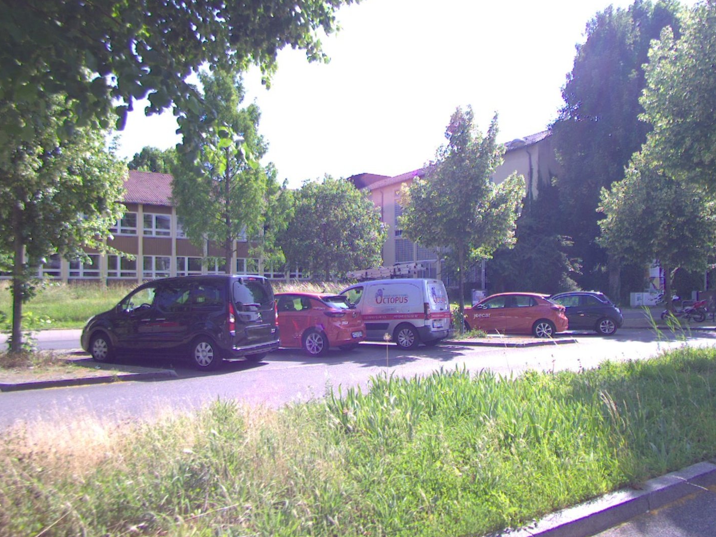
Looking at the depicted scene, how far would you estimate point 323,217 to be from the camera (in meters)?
34.1

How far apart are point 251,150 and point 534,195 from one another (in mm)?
39059

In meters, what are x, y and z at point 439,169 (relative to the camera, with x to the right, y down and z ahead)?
(2.49, -2.94, 15.41)

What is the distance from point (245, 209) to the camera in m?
26.4

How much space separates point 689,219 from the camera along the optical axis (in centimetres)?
1946

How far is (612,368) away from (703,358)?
6.08 ft

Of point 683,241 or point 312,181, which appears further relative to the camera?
point 312,181

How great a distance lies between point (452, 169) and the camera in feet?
45.8

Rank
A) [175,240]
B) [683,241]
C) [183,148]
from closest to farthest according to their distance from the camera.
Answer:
[183,148], [683,241], [175,240]

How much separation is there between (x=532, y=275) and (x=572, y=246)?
771cm

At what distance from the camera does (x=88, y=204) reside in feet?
34.6

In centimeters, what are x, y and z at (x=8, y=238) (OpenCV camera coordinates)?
(-661, -55, 927)

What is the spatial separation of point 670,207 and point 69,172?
20.8m

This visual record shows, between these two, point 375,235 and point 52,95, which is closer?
point 52,95

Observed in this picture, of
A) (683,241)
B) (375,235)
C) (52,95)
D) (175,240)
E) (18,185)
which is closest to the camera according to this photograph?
(52,95)

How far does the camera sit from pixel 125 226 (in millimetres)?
42389

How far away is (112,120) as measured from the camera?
3521 millimetres

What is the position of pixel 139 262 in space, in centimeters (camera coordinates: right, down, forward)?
(-1892, -50, 4251)

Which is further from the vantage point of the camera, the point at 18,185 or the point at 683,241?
the point at 683,241

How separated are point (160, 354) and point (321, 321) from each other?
3487 mm

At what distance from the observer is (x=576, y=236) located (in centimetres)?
4217

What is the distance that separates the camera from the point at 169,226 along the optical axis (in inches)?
1739

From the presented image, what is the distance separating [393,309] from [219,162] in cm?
849
